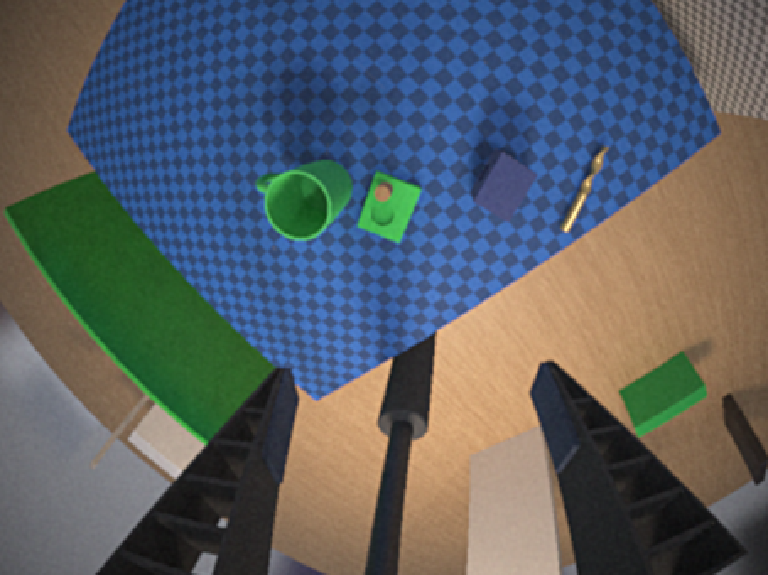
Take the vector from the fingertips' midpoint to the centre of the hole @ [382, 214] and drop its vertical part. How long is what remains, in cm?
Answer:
7.5 cm
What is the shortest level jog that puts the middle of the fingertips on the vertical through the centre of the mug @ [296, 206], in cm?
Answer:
14.0 cm
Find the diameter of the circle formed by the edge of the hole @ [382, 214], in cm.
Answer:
2.8 cm
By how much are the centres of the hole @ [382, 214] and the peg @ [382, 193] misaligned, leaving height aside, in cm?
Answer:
3.2 cm
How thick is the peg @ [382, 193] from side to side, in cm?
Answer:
1.8 cm
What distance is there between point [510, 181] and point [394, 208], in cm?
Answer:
14.1 cm
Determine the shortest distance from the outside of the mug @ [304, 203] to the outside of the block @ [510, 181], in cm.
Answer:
13.9 cm
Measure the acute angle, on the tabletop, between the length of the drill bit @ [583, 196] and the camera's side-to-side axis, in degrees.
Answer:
71°
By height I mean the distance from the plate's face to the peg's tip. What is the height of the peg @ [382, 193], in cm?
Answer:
2.5 cm
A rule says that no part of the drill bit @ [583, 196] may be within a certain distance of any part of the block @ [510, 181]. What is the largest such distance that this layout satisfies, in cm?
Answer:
6.8 cm
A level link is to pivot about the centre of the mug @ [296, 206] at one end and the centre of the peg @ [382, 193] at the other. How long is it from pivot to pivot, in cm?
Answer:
7.7 cm
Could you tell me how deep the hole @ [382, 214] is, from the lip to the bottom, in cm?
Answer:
0.7 cm
